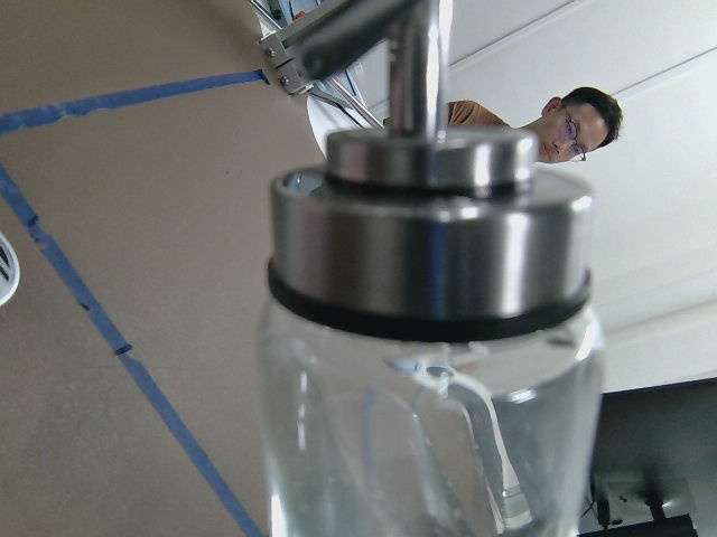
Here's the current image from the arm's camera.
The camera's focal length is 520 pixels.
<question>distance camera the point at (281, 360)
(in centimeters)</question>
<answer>33.5 cm</answer>
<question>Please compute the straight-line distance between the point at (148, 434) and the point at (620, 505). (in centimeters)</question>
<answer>92.6 cm</answer>
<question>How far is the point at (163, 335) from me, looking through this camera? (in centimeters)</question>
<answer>30.1 cm</answer>
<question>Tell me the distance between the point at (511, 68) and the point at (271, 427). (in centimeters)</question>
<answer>226.5 cm</answer>
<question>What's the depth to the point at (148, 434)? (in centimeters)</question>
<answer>26.8 cm</answer>
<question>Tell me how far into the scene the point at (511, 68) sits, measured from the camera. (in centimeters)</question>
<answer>224.3 cm</answer>
